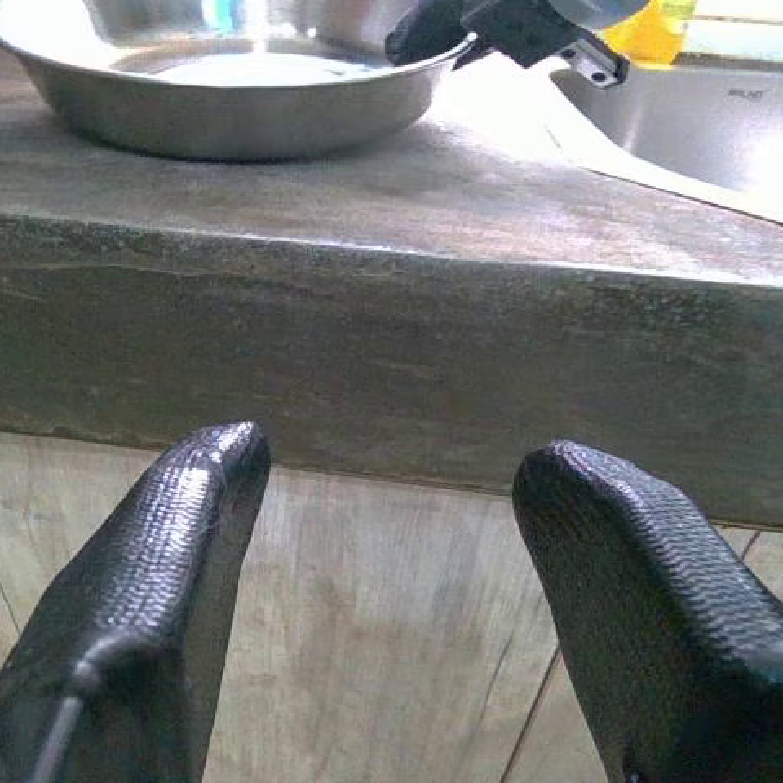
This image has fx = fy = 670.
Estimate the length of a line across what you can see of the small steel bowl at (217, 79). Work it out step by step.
Real span ~ 14.5 cm
Endpoints: (31, 79), (437, 79)
Span in pixels = 437 - 31 = 406 px
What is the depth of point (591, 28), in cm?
25.4
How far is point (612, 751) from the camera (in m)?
0.072
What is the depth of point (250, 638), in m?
0.321
